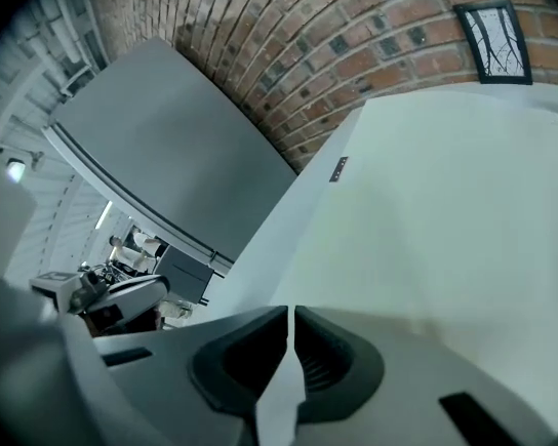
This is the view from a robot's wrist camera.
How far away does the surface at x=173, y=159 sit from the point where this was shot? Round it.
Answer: It's 46 centimeters away.
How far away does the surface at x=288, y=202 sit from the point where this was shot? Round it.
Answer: It's 27 centimeters away.
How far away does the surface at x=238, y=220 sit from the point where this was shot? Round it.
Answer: It's 61 centimeters away.
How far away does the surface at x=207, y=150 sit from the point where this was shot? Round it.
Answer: It's 52 centimeters away.
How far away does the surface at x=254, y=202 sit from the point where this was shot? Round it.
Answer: It's 64 centimeters away.
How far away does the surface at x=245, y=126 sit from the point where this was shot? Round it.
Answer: It's 57 centimeters away.
